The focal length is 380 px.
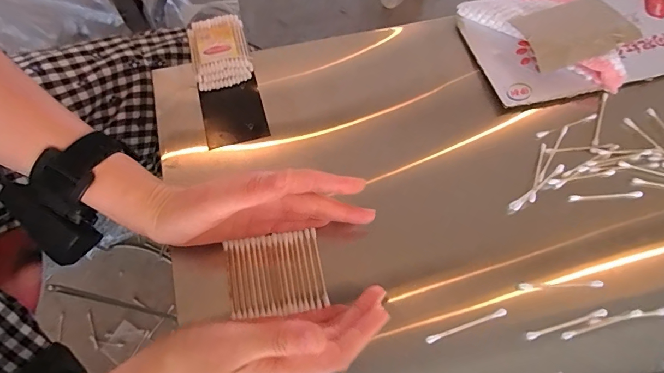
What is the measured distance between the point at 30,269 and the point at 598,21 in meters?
0.628

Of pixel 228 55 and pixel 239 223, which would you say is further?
pixel 228 55

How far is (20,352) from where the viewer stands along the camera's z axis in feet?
1.097

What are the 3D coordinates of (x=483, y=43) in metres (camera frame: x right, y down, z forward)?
(0.173, -0.164, 0.438)

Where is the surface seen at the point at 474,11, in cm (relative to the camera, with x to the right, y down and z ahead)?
(16.4, -20.1, 43.8)

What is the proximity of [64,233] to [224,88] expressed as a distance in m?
0.198

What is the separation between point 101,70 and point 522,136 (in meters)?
0.442

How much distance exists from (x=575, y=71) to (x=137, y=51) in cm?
48.2

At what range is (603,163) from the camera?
37.5cm

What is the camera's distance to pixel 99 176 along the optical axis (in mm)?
265

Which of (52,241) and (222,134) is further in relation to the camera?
(222,134)

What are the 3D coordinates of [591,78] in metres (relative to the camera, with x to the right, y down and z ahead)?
(0.277, -0.115, 0.407)

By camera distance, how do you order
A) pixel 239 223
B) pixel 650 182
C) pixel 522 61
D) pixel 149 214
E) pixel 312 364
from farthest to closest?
pixel 522 61, pixel 650 182, pixel 239 223, pixel 149 214, pixel 312 364

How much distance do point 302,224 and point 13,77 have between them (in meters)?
0.228

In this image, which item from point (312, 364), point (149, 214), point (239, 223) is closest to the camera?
point (312, 364)

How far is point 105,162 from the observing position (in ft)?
0.873

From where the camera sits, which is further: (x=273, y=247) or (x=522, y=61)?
(x=522, y=61)

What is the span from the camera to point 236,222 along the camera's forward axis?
11.78 inches

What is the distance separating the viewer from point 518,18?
42.6 cm

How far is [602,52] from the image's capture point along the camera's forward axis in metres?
0.394

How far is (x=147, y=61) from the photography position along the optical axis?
16.70 inches

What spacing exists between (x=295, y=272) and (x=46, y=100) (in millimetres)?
220

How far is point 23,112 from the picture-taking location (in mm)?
253
